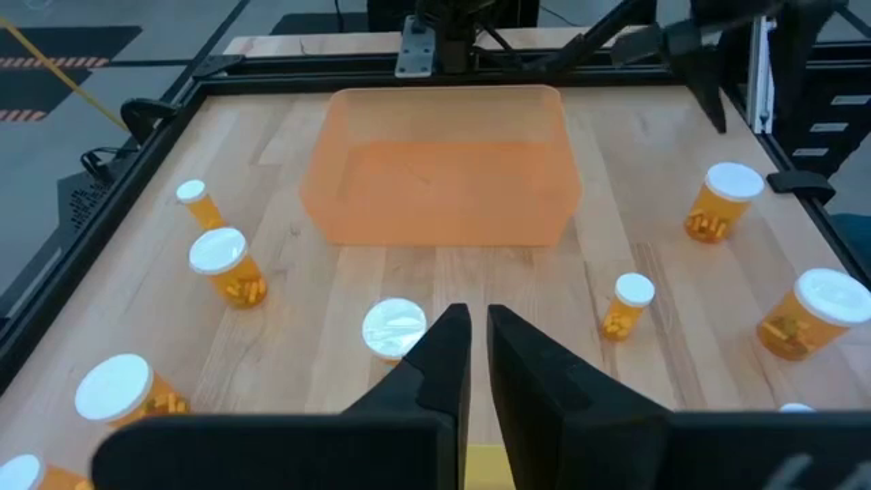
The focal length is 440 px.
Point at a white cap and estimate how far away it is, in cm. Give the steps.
Location: (219, 249)
Opposite edges: (189, 251), (245, 251)
Size in pixels = 245 - 189 = 56 px
Real size ~ 4.6 cm
Distance = focal length * real size / size in pixels = 440 * 4.6 / 56 = 36.1 cm
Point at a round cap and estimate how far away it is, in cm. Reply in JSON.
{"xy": [113, 389], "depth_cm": 28.4}
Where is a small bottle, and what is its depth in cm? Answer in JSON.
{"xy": [192, 195], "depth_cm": 40.8}
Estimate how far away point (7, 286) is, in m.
1.50
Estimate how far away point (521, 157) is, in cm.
51.1
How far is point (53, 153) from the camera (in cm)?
195.4
